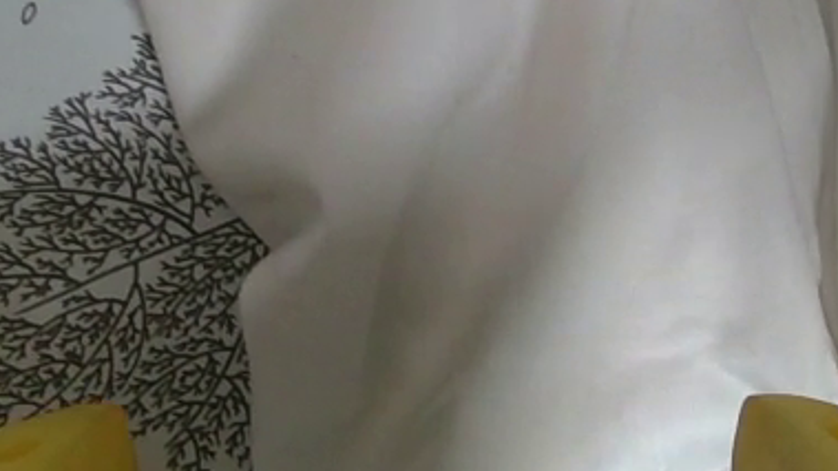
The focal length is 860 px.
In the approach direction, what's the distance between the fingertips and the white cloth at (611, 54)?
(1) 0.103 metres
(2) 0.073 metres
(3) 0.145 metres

2

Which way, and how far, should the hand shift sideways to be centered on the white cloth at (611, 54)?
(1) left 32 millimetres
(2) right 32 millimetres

2

